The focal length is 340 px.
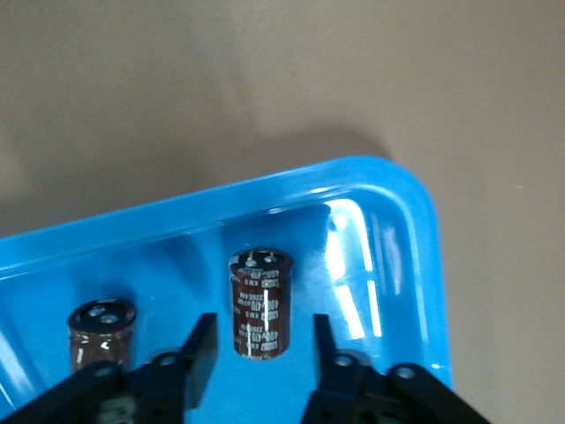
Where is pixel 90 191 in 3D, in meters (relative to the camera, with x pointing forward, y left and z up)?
(0.163, 0.094, 0.012)

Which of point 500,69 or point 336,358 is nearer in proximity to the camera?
point 336,358

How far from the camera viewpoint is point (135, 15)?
144mm

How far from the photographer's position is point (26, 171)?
15.9 centimetres

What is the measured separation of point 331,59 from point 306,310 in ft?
0.415

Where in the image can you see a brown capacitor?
[260, 302]

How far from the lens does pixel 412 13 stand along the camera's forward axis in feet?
0.494

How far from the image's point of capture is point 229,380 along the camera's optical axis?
0.196m

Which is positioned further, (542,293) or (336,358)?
(542,293)

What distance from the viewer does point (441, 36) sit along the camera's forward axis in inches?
6.05

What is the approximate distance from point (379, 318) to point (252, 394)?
0.284 feet

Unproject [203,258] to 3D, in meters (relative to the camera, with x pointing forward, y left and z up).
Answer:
(0.174, 0.042, -0.022)

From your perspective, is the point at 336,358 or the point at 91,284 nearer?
the point at 336,358

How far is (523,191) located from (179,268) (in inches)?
7.20

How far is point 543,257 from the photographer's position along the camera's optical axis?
189mm

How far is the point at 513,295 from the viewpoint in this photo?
0.195 metres

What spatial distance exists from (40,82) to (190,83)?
65 mm

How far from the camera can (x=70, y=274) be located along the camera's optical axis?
17.2cm
